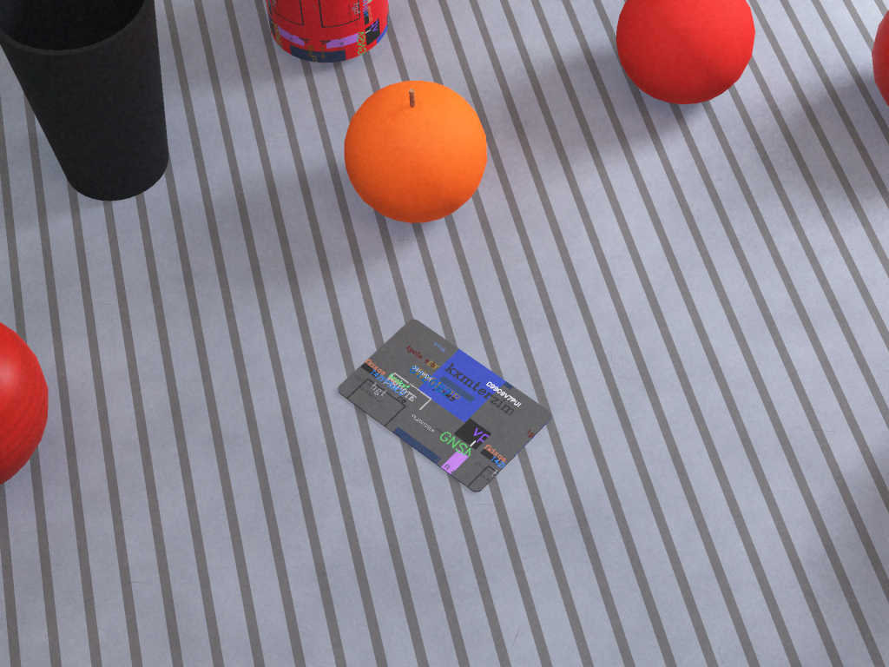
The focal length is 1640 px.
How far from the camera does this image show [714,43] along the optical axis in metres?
0.808

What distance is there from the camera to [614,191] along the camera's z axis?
82.3 cm

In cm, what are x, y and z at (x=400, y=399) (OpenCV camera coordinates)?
(-2.0, 3.0, 75.3)

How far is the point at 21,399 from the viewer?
27.31 inches

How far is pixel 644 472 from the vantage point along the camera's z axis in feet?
2.386

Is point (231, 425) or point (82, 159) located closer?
point (231, 425)

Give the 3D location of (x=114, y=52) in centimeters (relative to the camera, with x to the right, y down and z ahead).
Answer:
(-14.9, -12.7, 74.2)

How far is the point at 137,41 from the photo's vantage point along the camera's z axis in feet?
2.461

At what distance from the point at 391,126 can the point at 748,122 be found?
19.8 cm

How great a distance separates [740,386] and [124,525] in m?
0.284

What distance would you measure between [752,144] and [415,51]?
0.187 meters

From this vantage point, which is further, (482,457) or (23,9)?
(23,9)

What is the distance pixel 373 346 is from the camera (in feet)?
2.531

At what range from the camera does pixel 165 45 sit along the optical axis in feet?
2.932

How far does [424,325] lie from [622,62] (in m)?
0.179

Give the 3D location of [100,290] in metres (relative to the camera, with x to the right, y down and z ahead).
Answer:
(-0.167, -0.021, 0.796)

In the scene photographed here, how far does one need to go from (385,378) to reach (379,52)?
0.699 feet

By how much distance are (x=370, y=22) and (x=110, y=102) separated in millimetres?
162

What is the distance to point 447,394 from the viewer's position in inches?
29.66

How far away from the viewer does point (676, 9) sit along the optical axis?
31.83 inches
